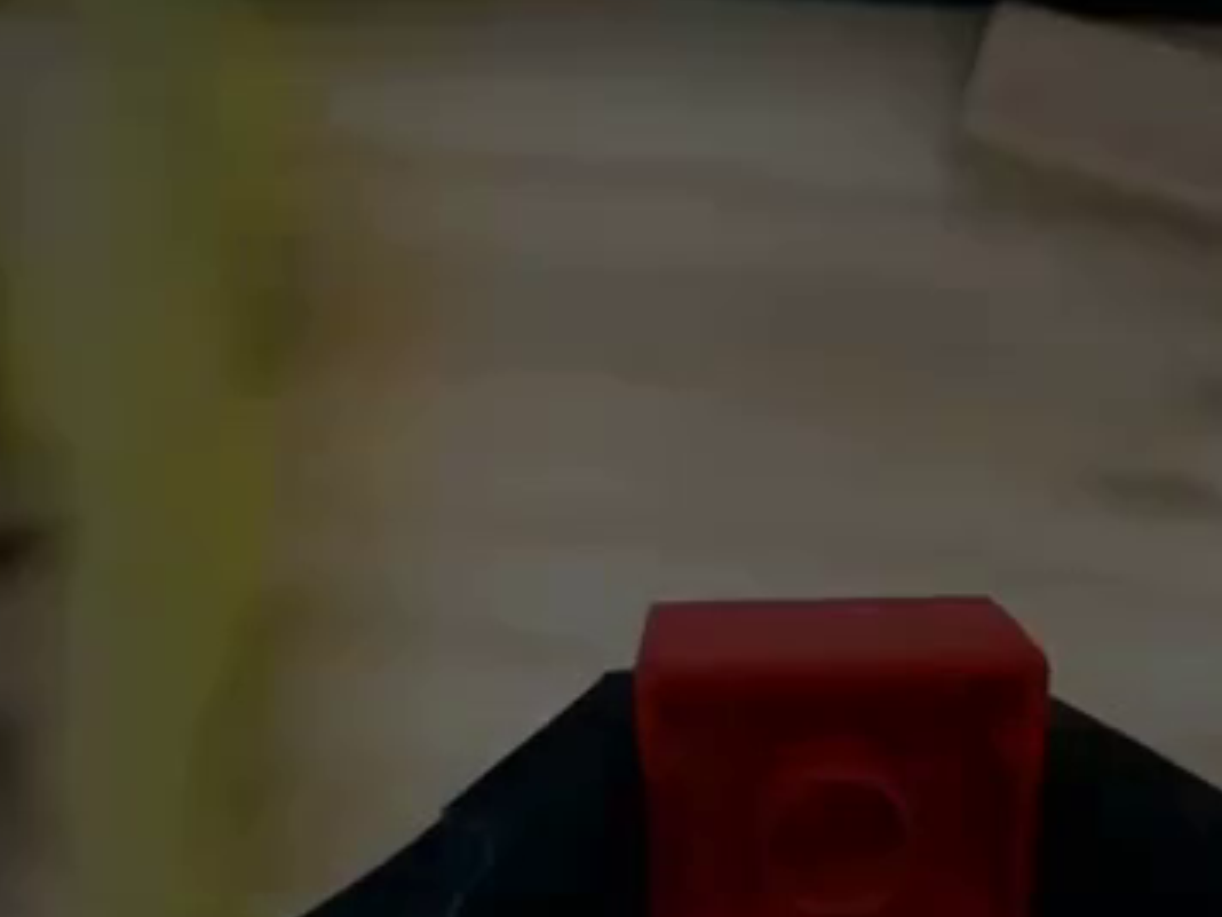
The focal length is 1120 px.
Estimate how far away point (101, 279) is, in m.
0.206
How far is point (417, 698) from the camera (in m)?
0.230
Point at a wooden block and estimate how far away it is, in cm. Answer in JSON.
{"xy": [1107, 108], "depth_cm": 18.4}
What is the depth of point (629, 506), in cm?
21.9
